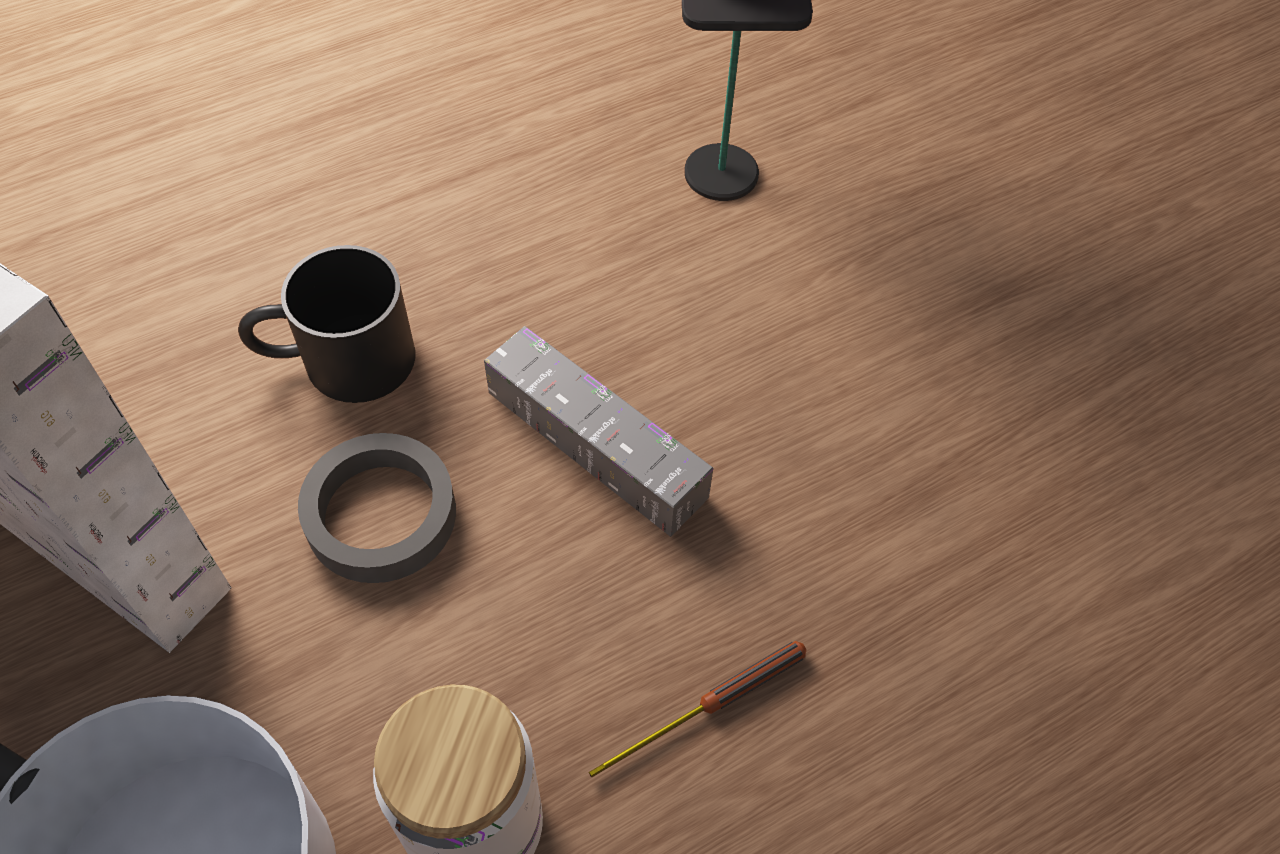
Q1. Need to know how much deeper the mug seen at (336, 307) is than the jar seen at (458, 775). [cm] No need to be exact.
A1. 30

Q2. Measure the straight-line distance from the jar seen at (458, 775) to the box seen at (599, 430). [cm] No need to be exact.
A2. 28

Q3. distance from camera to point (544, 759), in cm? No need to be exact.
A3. 74

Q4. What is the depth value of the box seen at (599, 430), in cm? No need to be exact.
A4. 81

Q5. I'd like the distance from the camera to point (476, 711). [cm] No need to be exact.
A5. 61

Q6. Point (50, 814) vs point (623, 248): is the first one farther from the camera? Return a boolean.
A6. false

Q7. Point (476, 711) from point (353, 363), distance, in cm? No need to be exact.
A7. 31

